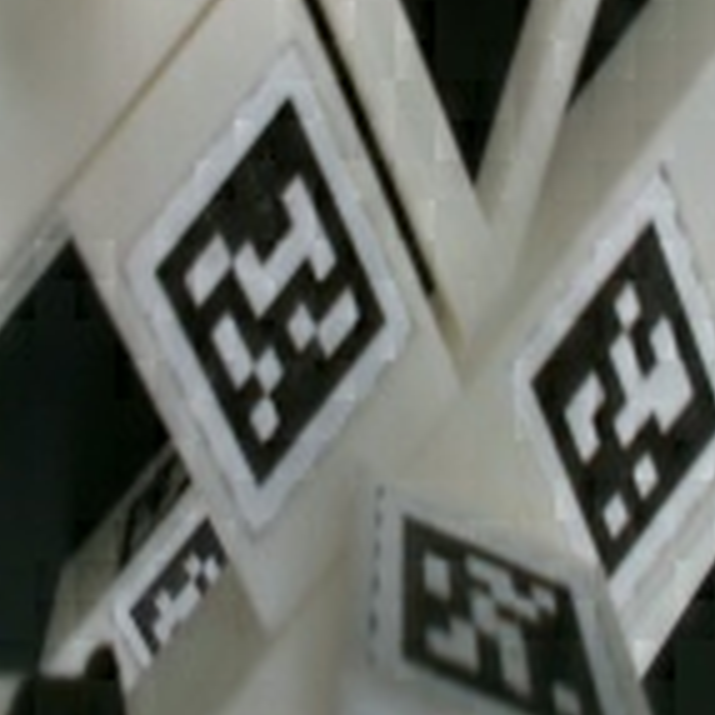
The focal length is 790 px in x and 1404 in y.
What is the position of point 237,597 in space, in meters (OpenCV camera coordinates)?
(-0.017, 0.019, 0.113)

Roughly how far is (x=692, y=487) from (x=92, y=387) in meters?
0.143

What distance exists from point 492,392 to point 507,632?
26mm

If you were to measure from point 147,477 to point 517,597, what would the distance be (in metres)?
0.132

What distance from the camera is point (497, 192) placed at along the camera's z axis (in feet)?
0.344

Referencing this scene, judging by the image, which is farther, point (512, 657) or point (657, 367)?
point (657, 367)

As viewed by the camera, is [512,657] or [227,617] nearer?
[512,657]

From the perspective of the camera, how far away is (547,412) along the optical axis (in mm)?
102

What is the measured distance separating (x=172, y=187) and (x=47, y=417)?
0.117 meters

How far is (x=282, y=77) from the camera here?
9.2 cm

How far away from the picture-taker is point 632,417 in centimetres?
10.3

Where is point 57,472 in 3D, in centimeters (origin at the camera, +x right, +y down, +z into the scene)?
(-7.3, 1.6, 19.8)

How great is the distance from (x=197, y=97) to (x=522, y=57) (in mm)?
43

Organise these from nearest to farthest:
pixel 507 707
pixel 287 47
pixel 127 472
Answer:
pixel 507 707, pixel 287 47, pixel 127 472

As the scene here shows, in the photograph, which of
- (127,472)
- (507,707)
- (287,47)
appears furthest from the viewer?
(127,472)

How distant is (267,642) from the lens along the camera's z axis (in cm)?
10.1

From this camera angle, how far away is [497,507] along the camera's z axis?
0.336ft

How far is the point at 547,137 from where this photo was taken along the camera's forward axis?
0.103 m

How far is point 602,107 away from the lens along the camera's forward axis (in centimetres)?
11.1

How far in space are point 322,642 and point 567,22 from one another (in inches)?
2.14

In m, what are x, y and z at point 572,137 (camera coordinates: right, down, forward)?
(0.031, -0.018, 0.112)

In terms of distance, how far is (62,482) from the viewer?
19.9 centimetres

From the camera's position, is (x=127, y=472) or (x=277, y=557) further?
(x=127, y=472)
